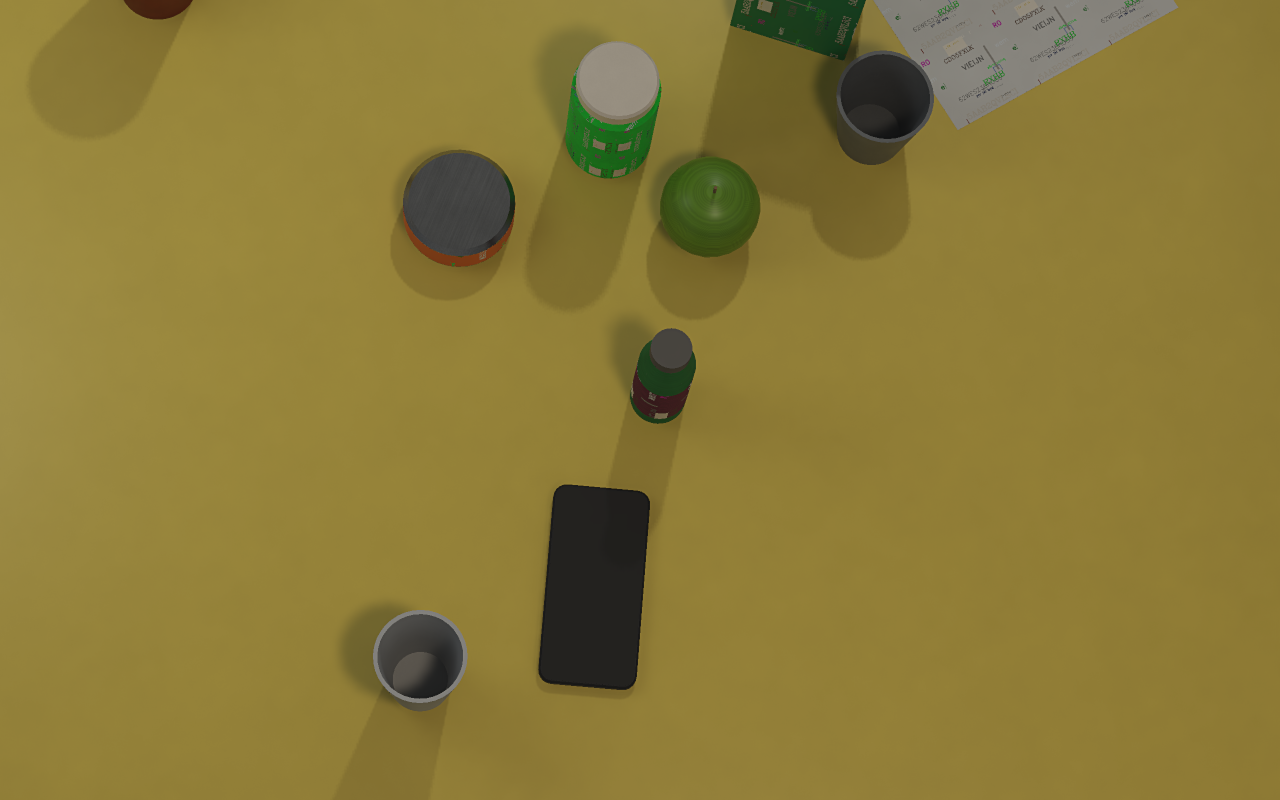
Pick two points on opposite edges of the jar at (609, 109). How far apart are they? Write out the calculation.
Actual span ≈ 6.4 cm
Edges: (569, 102), (655, 117)
Apparent span = sqrt((655 - 569)^2 + (117 - 102)^2) = 87 px
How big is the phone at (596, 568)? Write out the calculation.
Actual span ≈ 14.9 cm
Edges: (586, 686), (603, 488)
Apparent span = sqrt((603 - 586)^2 + (686 - 488)^2) = 199 px
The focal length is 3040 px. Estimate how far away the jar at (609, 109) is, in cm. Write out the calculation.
Depth = focal length * actual span / apparent span = 3040 * 6.4 / 87 = 223.6 cm
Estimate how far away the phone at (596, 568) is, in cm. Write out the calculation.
Depth = focal length * actual span / apparent span = 3040 * 14.9 / 199 = 227.6 cm
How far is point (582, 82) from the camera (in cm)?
222.9
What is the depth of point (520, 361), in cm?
230.7
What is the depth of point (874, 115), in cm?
237.4
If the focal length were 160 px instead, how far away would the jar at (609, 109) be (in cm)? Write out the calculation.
Depth = focal length * actual span / apparent span = 160 * 6.4 / 87 = 11.8 cm
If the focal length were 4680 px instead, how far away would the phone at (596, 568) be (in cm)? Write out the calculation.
Depth = focal length * actual span / apparent span = 4680 * 14.9 / 199 = 350.4 cm
